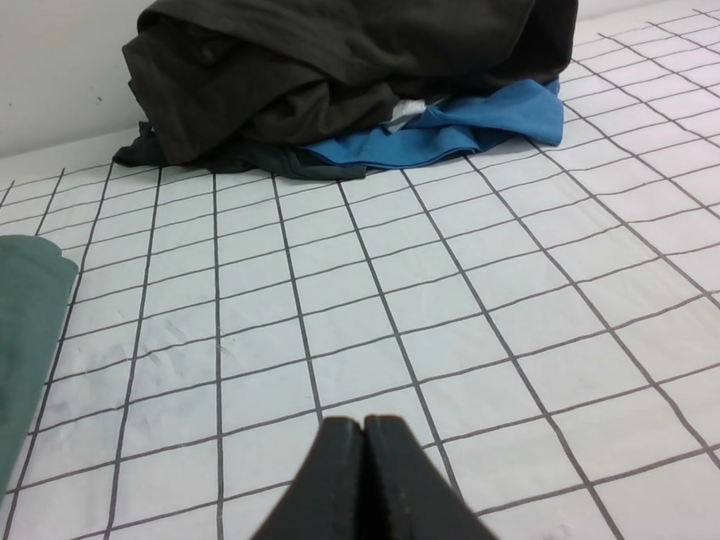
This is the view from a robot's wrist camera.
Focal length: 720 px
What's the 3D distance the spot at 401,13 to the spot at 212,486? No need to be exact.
394 mm
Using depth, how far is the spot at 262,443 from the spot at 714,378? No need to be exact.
198 mm
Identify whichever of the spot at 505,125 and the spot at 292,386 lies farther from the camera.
The spot at 505,125
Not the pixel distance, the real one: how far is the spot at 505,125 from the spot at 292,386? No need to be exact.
268 mm
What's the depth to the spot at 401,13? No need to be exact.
559 mm
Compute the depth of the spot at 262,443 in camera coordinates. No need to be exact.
326 mm
